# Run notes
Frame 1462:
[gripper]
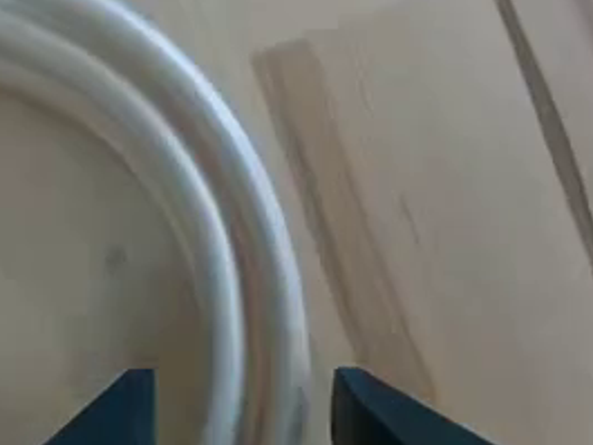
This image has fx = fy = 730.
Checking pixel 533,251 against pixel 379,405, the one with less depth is pixel 379,405.
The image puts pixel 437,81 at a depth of 0.135 m.
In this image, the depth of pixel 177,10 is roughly 0.134 m.
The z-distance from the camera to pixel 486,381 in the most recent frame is 0.130 m.
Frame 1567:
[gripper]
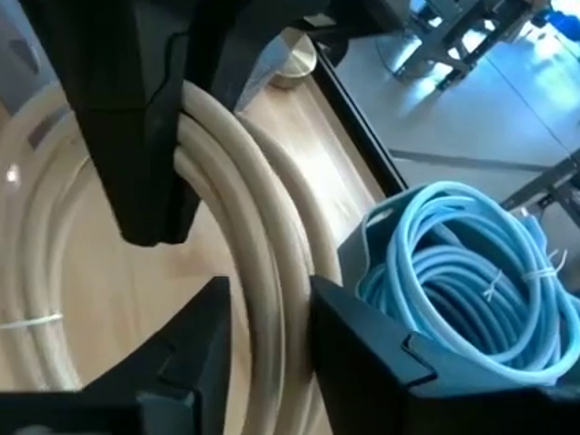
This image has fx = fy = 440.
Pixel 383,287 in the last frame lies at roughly 0.297 m from the camera.
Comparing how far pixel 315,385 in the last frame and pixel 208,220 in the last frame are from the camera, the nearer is pixel 315,385 in the last frame.
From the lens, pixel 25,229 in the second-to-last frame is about 0.128 m away.
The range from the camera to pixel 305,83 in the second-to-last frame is 0.134 m.
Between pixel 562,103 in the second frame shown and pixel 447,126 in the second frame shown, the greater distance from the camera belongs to pixel 562,103 in the second frame shown.
